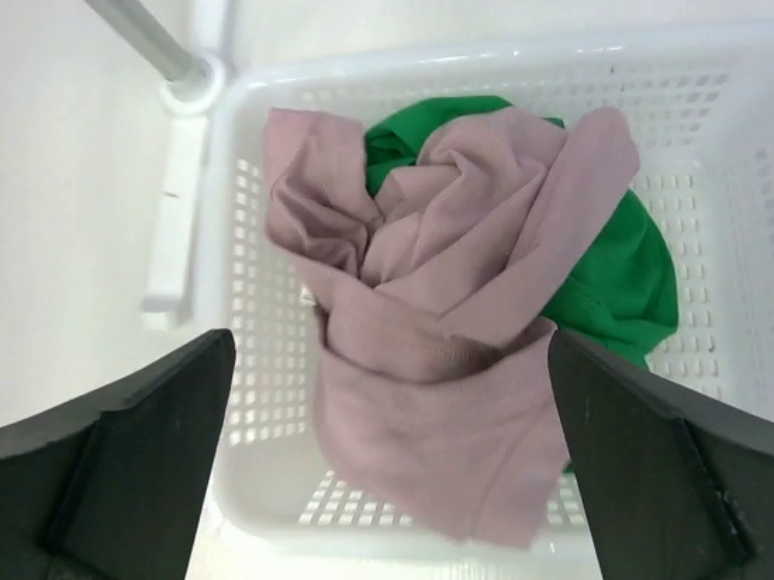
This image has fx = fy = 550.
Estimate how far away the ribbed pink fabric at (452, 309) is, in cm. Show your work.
Physical size ≈ 21.6 cm
Opposite edges: (452, 121), (452, 537)
Size in pixels = 537 - 121 = 416 px
Depth = focal length * physical size / size in pixels = 550 * 21.6 / 416 = 28.6 cm
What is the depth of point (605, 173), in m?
0.284
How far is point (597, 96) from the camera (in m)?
0.321
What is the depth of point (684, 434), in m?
0.081
